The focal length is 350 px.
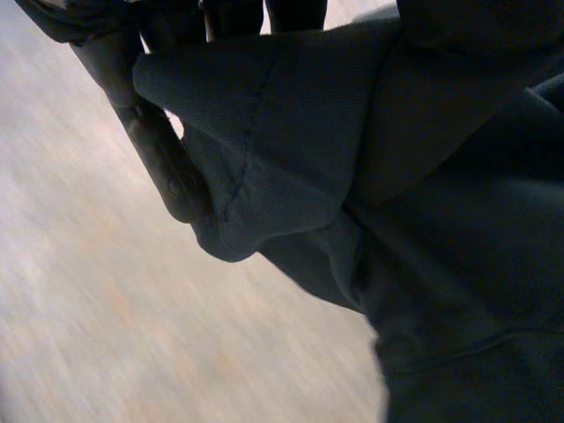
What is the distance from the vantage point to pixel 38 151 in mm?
727

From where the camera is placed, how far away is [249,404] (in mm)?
529

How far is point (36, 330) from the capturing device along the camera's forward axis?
0.58 m

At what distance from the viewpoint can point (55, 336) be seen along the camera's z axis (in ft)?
1.90

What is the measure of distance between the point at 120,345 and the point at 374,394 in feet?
1.37

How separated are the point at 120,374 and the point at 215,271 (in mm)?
220

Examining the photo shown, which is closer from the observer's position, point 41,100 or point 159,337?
point 159,337

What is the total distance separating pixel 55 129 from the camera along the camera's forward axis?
0.75 metres

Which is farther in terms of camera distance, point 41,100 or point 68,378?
point 41,100

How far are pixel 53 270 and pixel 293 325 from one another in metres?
0.45

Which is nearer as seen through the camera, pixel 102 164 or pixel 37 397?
pixel 37 397

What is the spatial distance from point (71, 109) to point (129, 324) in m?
0.51

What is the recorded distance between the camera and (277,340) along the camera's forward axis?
565 millimetres

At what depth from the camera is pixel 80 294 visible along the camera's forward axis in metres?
0.61

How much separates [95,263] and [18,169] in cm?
28.9

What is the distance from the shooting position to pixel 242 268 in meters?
0.61

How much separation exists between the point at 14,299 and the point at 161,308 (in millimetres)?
267

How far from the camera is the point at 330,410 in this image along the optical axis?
52.2 cm

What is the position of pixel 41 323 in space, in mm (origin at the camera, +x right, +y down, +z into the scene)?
(-413, 188, 588)

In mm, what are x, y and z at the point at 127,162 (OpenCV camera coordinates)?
(-320, -107, 710)

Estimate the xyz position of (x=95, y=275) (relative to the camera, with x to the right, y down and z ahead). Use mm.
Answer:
(-337, 110, 618)
